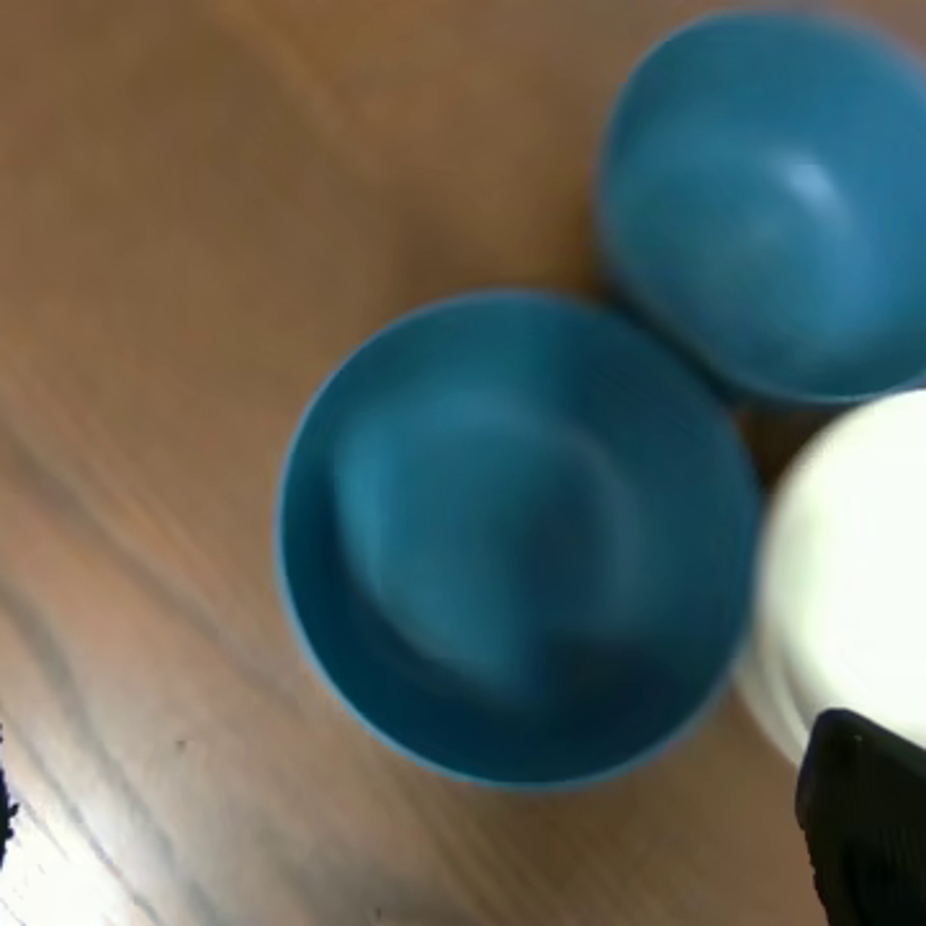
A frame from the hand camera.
How big is the gap between the gripper tips and the dark blue bowl at (518, 526)? Give it in inches. Roughly is fine. Answer in a sentence.
Answer: The distance from the fingertips to the dark blue bowl at (518, 526) is 10 inches.
